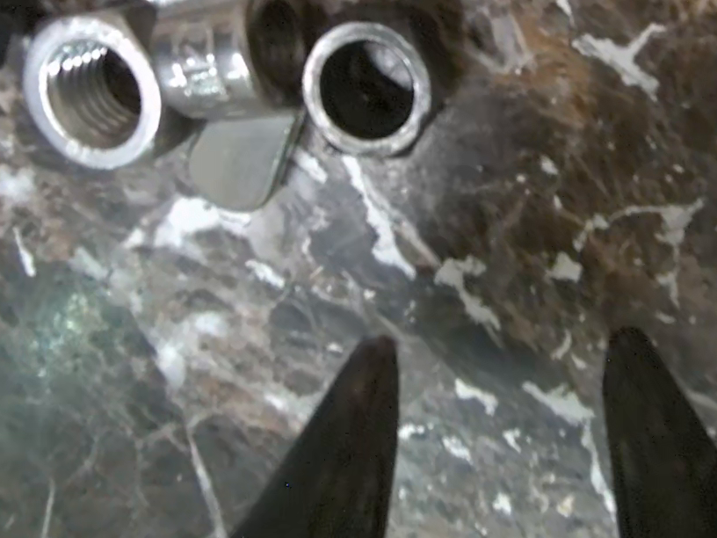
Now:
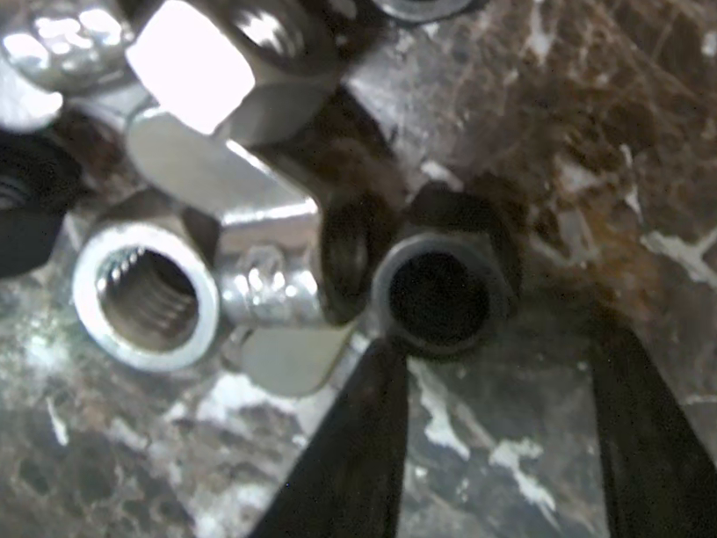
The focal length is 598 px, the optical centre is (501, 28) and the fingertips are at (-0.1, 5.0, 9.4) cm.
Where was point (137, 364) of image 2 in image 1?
[85, 162]
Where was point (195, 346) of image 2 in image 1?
[138, 140]
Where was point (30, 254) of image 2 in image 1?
out of view
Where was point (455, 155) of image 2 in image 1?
out of view
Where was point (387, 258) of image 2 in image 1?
[318, 48]
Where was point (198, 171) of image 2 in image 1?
out of view
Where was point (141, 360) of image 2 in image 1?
[88, 157]
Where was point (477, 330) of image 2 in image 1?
[406, 123]
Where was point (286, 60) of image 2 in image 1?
out of view
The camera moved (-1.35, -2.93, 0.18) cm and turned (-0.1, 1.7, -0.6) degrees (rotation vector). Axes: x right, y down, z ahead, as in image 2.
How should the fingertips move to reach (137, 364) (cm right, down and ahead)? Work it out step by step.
In image 1: (85, 162)
Lens distortion: small
With the camera's turn undone = (85, 162) rotated by (0.1, -1.7, 0.6) degrees = (57, 159)
Disparity in y = 159 - 364 = -205 px
Pixels from centre = 159 - 28 = 131 px
Depth = (focal length * move down - pixels from centre * move ahead) / disparity = (598 * (-2.93) - 131 * 0.18) / (-205) = (-1752.14 - 23.58) / (-205) = -1775.72 / (-205) = 8.7 cm
Right of the camera: about -5.3 cm
Down from the camera: about 4.5 cm
From the fingertips = (right, down, depth) - fingertips = (-5.3, 4.5, 8.7) - (-0.1, 5.0, 9.4) = (-5.2, -0.5, -0.7) cm
Between the fingers? no
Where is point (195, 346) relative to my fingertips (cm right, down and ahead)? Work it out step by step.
In image 1: (138, 140)
Lens distortion: small
With the camera's turn undone = (138, 140) rotated by (0.1, -1.7, 0.6) degrees = (112, 137)
Disparity in y = 137 - 346 = -209 px
Pixels from centre = 137 - 28 = 109 px
Depth = (focal length * move down - pixels from centre * move ahead) / disparity = (598 * (-2.93) - 109 * 0.18) / (-209) = (-1752.14 - 19.62) / (-209) = -1771.76 / (-209) = 8.5 cm
Right of the camera: about -4.4 cm
Down from the camera: about 4.2 cm
From the fingertips = (right, down, depth) - fingertips = (-4.4, 4.2, 8.5) - (-0.1, 5.0, 9.4) = (-4.3, -0.8, -0.9) cm
Between the fingers? maybe
